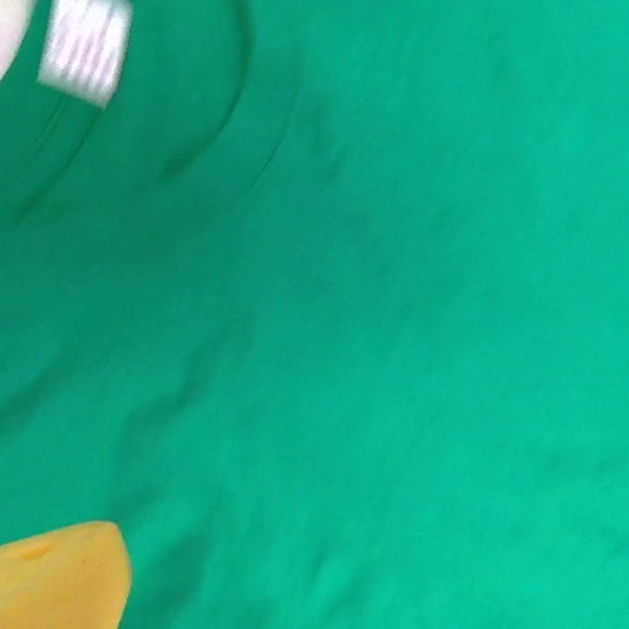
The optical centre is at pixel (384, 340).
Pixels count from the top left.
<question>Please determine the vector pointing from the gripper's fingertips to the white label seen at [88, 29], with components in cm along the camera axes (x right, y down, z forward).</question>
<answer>(-10.2, -14.1, 9.5)</answer>
